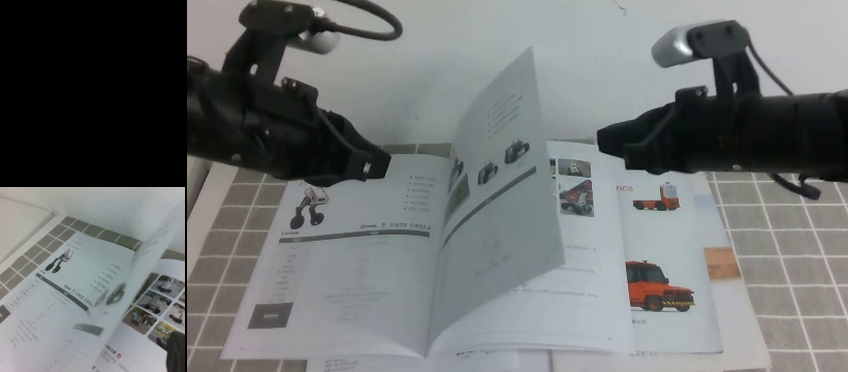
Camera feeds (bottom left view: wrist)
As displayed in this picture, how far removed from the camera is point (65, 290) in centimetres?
42.3

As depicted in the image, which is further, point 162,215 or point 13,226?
point 13,226

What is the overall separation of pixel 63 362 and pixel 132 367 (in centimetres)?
10.1

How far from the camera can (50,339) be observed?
0.368 metres

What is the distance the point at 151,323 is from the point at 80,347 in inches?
4.19

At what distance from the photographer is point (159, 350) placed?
11.60 inches

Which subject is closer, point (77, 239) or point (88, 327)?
point (88, 327)

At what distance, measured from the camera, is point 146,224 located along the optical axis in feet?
1.283

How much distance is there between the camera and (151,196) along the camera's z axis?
33.1 cm

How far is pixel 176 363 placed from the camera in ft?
0.319

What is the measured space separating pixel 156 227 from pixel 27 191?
1.356ft

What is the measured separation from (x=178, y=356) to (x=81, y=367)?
0.824ft

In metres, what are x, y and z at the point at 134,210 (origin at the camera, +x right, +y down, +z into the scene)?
(0.066, -0.110, 0.383)

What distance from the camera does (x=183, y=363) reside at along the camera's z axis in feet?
0.285

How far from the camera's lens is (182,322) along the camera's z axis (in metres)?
0.306

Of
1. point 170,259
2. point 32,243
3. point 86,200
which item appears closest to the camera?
point 170,259

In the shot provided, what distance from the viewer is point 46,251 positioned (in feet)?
1.731

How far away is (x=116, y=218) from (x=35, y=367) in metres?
0.286

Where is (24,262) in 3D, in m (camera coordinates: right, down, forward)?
(-0.150, -0.038, 0.532)

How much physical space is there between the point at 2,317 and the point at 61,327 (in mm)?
136

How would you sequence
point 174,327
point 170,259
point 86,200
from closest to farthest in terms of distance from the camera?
point 174,327 → point 170,259 → point 86,200

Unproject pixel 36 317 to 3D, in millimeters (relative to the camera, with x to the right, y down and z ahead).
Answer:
(-95, 65, 407)
